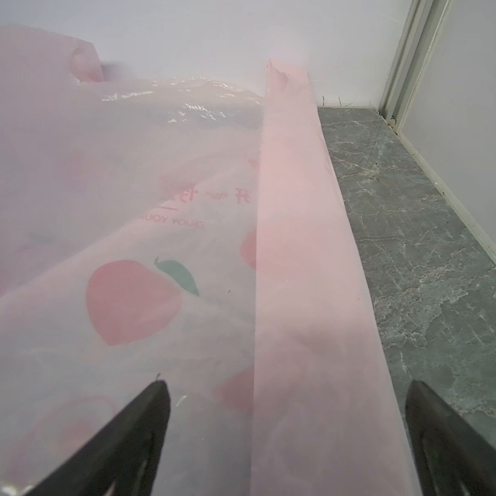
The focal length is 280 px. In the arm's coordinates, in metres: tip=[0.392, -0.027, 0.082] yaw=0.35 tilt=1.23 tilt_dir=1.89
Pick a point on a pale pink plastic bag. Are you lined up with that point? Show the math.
Pale pink plastic bag: pixel (101, 315)
Spot straight below the gripper: (276, 442)
Offset right in the image ≈ -0.114 m
Offset up in the image ≈ 0.062 m
Image right, in the arm's axes = (cos(yaw), sin(yaw)) = (cos(0.35), sin(0.35)) = (0.939, 0.343)
Image up, in the arm's axes = (-sin(yaw), cos(yaw)) = (-0.343, 0.939)
Move = offset right × image right + offset up × image up = -0.114 × (0.939, 0.343) + 0.062 × (-0.343, 0.939) = (-0.128, 0.019) m
New position = tip + move = (0.392, -0.027) + (-0.128, 0.019) = (0.264, -0.008) m
Distance to move = √((-0.128)² + 0.019²) = 0.129 m
Lined up (within 0.02 m)? 0.129 ≥ 0.02, so no
